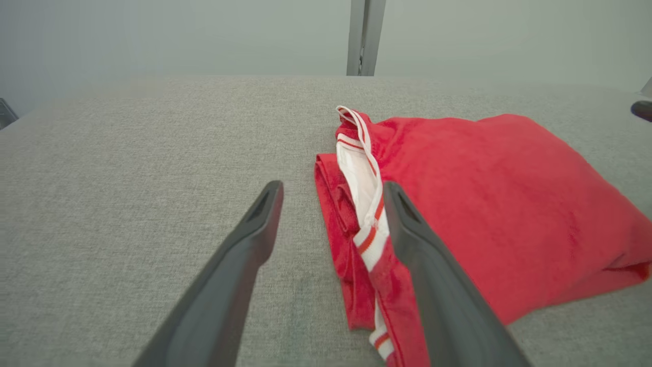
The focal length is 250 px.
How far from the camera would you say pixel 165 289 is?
0.14 m

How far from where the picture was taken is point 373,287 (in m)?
0.13

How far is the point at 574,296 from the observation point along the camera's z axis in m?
0.14

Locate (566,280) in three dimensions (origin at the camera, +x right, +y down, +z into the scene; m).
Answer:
(0.129, 0.059, 0.127)

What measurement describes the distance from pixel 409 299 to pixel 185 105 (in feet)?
0.99

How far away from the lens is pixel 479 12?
59.4 centimetres

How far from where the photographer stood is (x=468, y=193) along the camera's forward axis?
0.530 feet

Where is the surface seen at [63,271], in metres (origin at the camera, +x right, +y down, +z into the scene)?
(-0.165, 0.062, 0.143)

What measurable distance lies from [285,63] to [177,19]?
263 mm

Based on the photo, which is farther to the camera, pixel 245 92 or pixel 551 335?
pixel 245 92

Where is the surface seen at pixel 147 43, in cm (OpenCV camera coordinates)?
(-43.6, -31.3, 57.8)

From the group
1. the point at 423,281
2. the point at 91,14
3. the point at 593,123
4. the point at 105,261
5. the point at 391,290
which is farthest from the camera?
the point at 91,14

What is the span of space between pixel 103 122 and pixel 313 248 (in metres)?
0.28

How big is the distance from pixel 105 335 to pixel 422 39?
2.486ft

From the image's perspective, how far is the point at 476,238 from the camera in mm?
140

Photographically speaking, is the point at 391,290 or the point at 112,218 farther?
the point at 112,218

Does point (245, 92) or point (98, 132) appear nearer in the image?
point (98, 132)

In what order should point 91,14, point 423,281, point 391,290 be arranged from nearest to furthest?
point 423,281 < point 391,290 < point 91,14

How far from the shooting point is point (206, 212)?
0.18m

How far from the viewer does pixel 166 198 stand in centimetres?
18.5

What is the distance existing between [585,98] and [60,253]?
2.015ft

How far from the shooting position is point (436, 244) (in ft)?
0.24

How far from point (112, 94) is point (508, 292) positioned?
0.46 m
